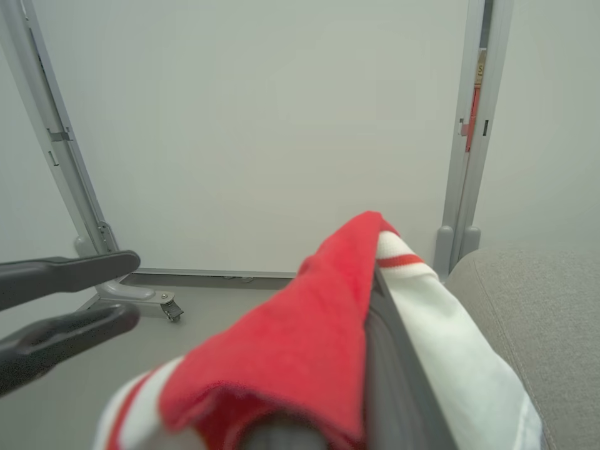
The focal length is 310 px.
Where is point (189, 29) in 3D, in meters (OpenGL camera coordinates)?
(-0.237, 0.421, -0.679)

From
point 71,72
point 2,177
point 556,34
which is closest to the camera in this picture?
point 556,34

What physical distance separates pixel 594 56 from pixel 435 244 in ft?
1.693

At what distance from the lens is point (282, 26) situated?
64.0cm

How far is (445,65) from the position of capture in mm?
604

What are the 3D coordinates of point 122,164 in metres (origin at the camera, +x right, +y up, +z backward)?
(-0.463, 0.158, -0.854)

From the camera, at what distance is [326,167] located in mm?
747

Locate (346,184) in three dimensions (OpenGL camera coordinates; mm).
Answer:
(116, 101, -754)

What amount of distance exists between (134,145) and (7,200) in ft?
0.910

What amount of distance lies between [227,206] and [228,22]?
1.400 ft

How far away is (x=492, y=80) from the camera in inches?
23.40

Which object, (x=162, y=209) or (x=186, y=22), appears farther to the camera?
(x=162, y=209)

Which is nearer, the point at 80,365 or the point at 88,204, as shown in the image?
the point at 80,365

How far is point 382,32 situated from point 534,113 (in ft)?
1.212

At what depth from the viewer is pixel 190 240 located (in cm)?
91.8

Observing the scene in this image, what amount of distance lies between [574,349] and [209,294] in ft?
2.949

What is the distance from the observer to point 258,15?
2.102 ft

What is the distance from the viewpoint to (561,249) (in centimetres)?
39.9

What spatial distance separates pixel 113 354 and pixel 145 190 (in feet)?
1.389

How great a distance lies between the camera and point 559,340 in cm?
27.2

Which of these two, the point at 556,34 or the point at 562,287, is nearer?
the point at 562,287

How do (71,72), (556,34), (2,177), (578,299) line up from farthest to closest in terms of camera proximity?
1. (71,72)
2. (2,177)
3. (556,34)
4. (578,299)

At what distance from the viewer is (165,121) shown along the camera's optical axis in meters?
0.780
